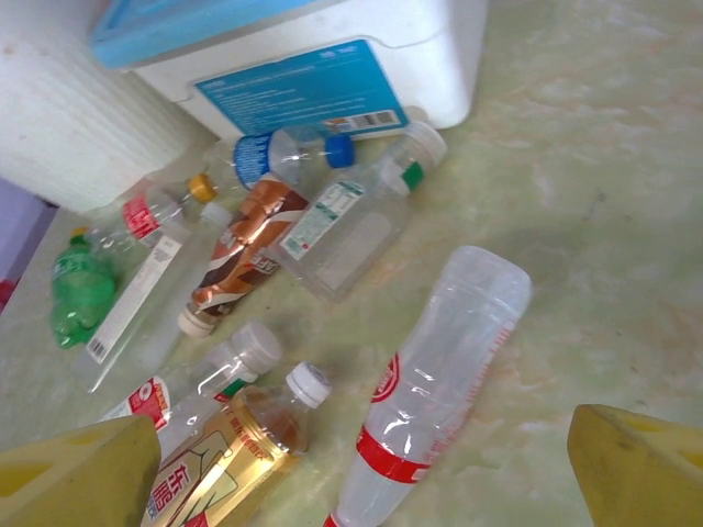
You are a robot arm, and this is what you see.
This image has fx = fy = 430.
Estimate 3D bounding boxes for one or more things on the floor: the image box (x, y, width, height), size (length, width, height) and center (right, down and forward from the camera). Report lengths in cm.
1. clear plastic bottle: [271, 122, 175, 178], [15.8, 4.4, 6.2], [1.6, -4.4, 34.7] cm

